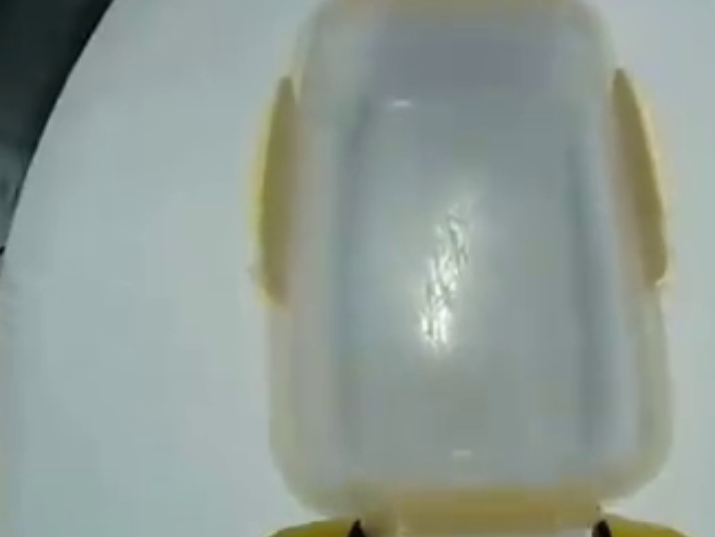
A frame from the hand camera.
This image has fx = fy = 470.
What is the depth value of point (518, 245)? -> About 18.4 cm
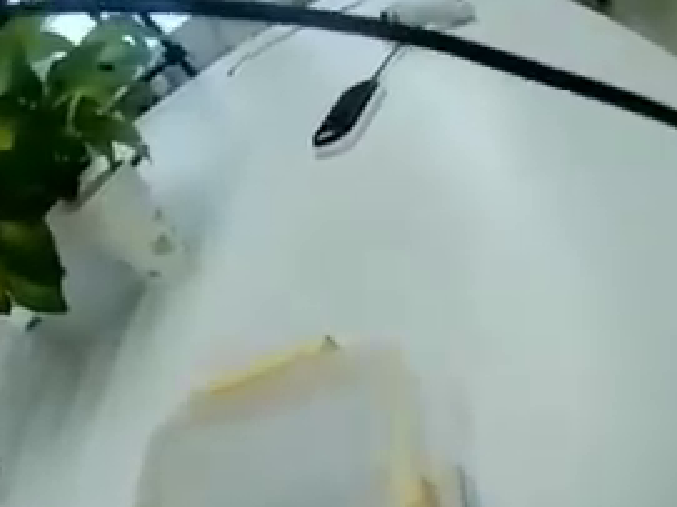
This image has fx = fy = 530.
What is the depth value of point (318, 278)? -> About 34.1 cm
